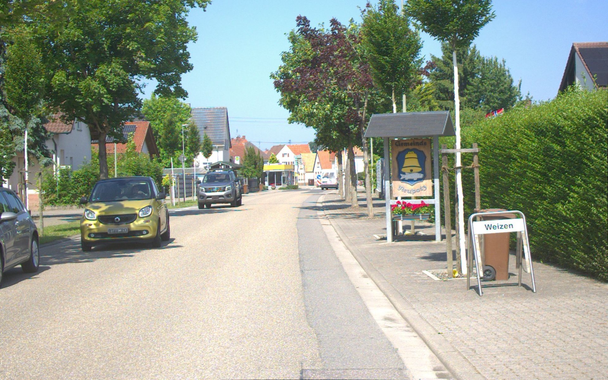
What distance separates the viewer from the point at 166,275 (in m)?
16.3

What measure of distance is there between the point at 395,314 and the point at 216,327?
2183mm

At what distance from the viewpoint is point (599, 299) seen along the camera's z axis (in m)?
12.1

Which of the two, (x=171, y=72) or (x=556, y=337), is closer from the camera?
(x=556, y=337)

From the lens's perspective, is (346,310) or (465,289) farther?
(465,289)

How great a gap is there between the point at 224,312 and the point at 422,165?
11.0 metres

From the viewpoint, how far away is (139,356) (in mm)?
9100

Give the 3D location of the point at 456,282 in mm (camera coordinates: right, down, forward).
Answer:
(2068, 1279, 14488)

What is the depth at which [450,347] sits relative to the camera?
9361mm

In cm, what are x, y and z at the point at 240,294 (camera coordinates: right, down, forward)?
(-79, 137, 1381)

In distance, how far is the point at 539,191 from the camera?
16.9m

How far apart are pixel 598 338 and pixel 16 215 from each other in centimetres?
950

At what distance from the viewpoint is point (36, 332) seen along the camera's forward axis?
35.2 feet

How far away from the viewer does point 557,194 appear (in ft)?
52.2

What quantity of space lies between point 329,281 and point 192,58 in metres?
29.2

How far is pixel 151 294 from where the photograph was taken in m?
13.9

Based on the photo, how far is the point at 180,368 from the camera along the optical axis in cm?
855

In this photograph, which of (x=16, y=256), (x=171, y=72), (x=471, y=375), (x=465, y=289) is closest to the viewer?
(x=471, y=375)

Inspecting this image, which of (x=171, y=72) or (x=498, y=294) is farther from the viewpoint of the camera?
(x=171, y=72)

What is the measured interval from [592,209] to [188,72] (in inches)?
1169

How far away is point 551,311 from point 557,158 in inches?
200

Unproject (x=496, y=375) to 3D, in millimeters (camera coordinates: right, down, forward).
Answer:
(1438, 1393, 8022)

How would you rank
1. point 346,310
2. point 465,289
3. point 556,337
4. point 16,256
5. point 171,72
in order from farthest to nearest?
1. point 171,72
2. point 16,256
3. point 465,289
4. point 346,310
5. point 556,337
